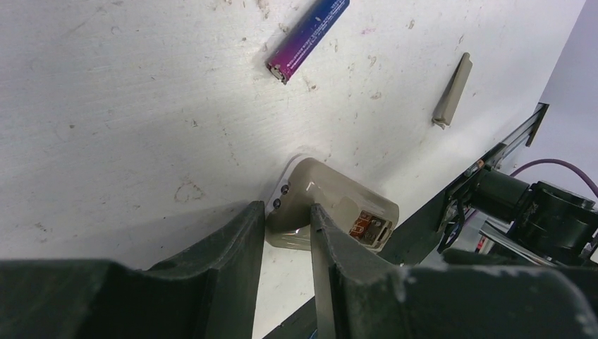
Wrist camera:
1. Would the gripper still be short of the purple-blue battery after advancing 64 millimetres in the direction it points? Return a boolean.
false
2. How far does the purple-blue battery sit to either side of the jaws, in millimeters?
right 2 millimetres
